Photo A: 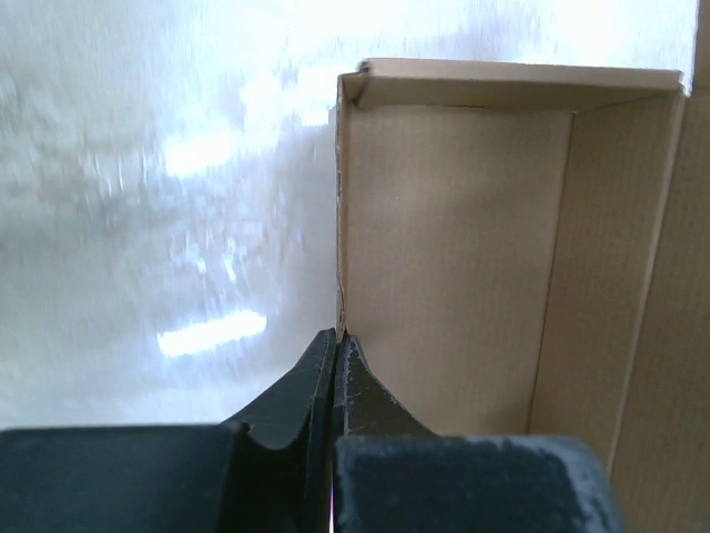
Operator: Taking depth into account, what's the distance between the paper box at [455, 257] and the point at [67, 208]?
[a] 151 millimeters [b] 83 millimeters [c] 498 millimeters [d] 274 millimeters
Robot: a
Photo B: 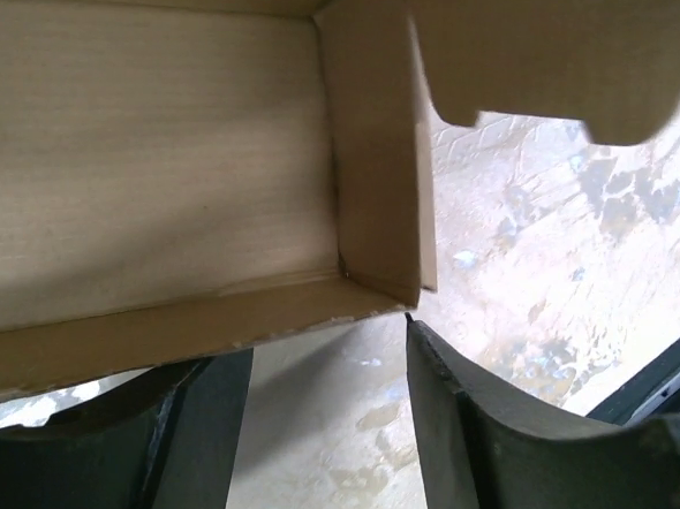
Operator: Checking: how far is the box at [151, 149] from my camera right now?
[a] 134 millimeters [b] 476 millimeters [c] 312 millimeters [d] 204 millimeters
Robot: a
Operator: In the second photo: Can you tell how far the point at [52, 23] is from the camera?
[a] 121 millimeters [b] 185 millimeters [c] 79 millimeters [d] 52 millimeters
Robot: a
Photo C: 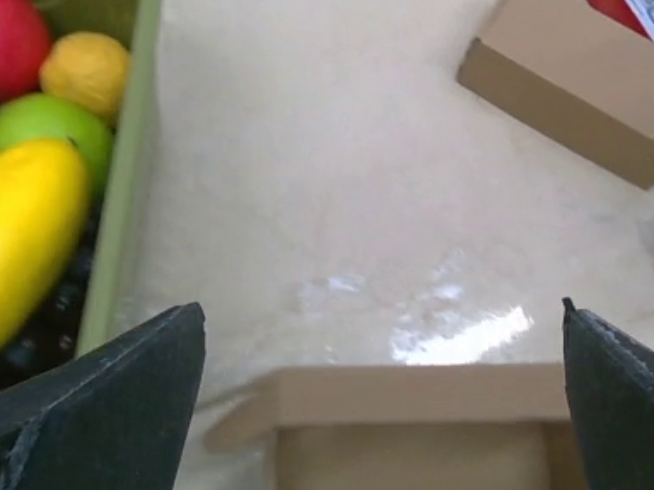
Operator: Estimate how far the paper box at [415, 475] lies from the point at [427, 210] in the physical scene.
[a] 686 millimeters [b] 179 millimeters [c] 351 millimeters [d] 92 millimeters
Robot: b
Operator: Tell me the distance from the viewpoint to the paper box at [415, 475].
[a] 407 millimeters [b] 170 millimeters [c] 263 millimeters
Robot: a
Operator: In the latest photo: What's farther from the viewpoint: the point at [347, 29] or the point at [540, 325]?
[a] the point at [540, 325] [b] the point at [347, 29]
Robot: b
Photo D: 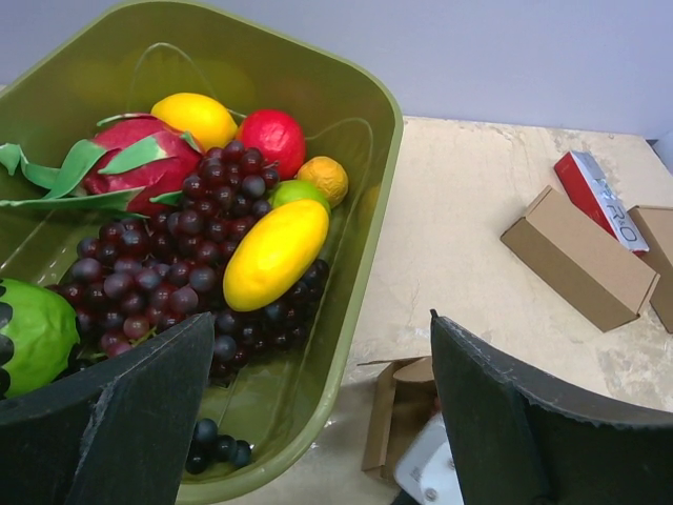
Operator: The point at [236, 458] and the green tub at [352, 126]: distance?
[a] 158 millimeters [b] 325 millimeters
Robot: b
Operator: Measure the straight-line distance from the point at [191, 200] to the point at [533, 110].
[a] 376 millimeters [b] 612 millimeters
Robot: b
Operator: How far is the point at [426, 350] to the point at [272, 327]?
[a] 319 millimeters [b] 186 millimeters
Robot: b
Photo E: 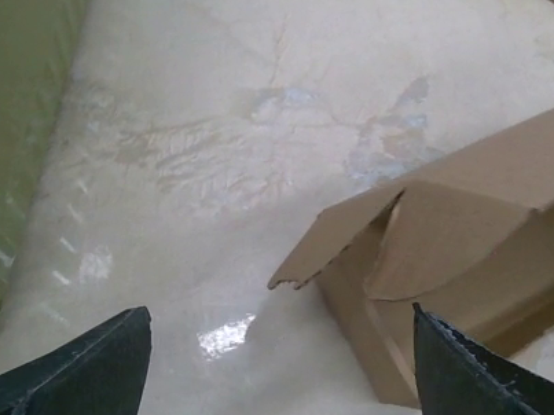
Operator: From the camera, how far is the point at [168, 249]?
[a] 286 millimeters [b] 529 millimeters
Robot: a
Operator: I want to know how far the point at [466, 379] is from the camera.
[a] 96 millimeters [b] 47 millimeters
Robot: a
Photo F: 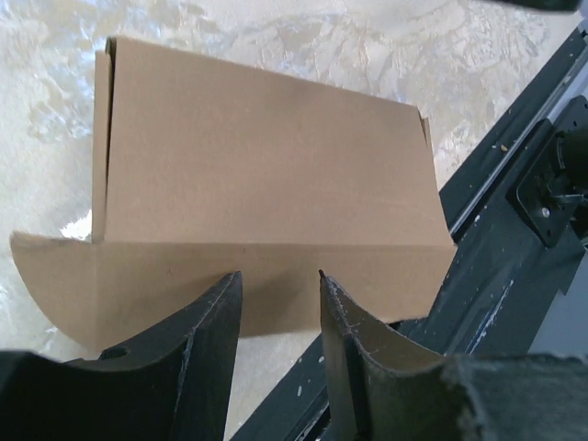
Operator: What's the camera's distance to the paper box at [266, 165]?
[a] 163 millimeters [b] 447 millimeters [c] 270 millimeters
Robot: a
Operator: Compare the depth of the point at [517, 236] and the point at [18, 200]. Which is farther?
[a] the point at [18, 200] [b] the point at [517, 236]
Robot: b
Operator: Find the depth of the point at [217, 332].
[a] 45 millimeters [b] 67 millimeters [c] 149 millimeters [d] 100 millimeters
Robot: d
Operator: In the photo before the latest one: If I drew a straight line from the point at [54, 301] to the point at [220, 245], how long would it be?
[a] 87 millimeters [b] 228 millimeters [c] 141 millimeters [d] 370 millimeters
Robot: a
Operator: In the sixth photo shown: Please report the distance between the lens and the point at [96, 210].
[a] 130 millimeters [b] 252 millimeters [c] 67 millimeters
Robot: a
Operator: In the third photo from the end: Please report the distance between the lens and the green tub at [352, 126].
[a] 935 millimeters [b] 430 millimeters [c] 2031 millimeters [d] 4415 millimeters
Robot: b
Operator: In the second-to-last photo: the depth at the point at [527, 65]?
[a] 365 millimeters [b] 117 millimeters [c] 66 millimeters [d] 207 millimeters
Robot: a
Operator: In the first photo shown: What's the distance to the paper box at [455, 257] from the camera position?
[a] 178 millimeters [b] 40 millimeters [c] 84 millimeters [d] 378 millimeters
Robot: a
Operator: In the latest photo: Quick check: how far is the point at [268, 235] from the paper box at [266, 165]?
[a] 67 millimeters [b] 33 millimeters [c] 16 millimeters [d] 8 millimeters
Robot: b
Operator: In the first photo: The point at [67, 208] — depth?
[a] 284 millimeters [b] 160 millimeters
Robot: b
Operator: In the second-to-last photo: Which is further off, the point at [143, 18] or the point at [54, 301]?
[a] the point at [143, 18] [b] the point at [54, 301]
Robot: a
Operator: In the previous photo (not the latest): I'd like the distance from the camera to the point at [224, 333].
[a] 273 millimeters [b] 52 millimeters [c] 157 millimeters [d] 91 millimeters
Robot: a
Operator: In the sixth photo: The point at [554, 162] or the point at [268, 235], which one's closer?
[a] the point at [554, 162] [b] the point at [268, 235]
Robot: b
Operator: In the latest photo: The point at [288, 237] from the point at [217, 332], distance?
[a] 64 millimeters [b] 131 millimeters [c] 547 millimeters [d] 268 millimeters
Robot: a
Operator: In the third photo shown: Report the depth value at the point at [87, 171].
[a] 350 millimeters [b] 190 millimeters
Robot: a
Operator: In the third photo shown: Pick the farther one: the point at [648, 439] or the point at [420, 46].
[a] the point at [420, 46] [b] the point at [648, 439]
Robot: a
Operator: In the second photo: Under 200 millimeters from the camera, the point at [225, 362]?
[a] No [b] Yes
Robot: b
